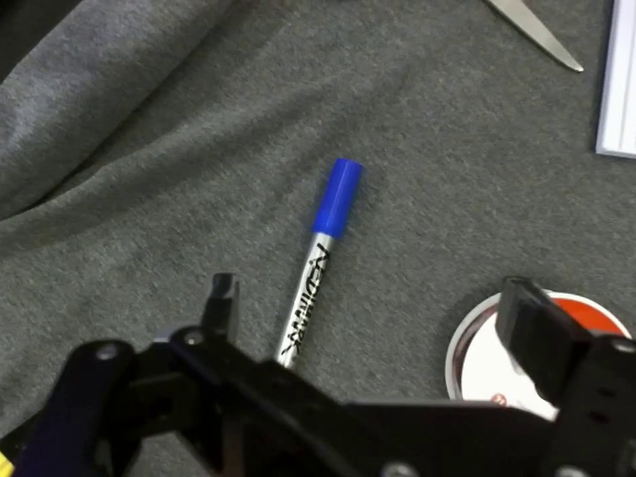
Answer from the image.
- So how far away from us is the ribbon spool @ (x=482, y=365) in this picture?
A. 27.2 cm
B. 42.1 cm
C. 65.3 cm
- A
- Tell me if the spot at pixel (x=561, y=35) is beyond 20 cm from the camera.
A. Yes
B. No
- A
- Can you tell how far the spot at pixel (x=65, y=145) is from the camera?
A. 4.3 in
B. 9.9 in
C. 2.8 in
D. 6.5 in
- B
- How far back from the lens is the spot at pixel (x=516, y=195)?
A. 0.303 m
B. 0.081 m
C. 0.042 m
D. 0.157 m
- A
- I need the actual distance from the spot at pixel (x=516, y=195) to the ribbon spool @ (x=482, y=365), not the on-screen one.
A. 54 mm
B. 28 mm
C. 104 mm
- C
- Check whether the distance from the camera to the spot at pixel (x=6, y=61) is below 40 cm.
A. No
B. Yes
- B
